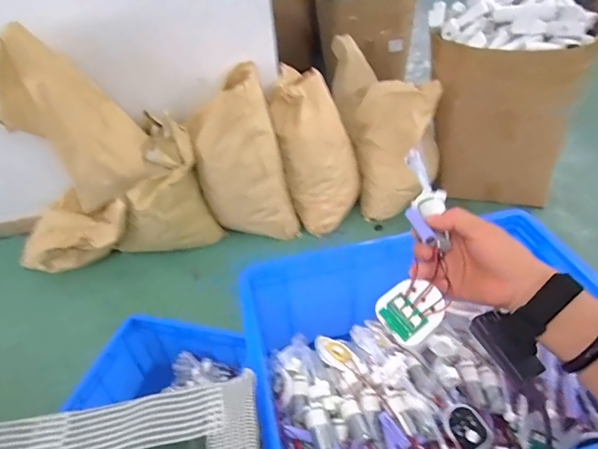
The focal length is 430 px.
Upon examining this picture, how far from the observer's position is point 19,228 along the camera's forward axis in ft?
6.08

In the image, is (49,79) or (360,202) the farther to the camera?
(360,202)

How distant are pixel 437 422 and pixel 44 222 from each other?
62.45 inches

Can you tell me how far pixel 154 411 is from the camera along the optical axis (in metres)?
0.48

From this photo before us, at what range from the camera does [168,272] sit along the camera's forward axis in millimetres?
1773

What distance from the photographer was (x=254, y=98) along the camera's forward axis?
152.8cm

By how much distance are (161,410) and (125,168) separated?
47.25 inches

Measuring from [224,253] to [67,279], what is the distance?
676mm

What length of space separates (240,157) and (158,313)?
690 millimetres

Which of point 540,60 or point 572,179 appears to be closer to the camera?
point 540,60

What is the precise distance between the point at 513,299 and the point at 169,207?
1427 millimetres

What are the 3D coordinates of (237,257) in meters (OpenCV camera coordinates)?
(-0.247, 0.133, 1.739)

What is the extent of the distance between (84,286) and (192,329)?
2.778 ft

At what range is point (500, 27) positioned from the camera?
5.336ft

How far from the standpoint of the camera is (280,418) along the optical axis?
0.60 metres

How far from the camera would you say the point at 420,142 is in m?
1.76

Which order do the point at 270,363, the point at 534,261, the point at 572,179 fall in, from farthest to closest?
the point at 572,179
the point at 270,363
the point at 534,261

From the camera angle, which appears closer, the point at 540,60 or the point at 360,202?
the point at 540,60

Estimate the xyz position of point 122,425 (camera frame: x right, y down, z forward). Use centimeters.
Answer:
(-19.3, 22.0, 47.5)

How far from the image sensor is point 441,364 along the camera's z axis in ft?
2.04

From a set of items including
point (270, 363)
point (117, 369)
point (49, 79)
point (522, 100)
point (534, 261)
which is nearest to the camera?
point (534, 261)

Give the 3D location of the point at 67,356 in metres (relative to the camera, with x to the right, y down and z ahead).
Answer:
(-0.909, 0.520, 1.703)

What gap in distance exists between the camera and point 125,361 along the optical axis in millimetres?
1209
